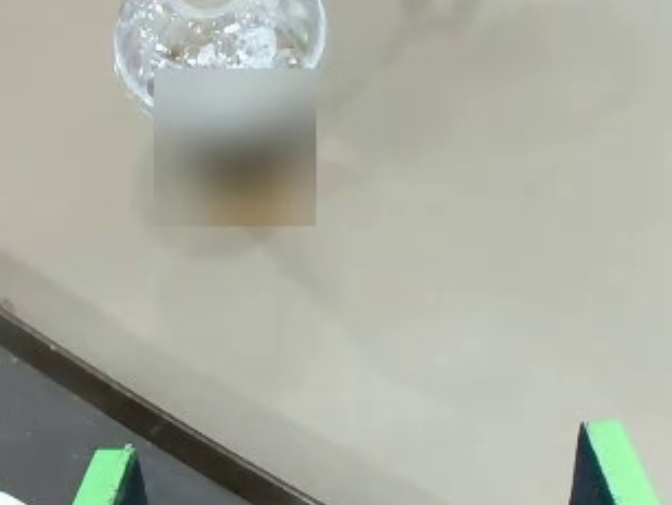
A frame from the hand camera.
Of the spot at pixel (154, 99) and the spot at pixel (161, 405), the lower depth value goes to the spot at pixel (154, 99).
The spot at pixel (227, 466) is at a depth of 0.396 m.
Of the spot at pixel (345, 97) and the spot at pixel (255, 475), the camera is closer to the spot at pixel (255, 475).
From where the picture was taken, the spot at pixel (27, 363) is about 0.430 m away.
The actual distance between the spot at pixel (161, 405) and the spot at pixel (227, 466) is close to 0.057 m.
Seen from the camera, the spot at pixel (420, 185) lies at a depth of 0.466 m.
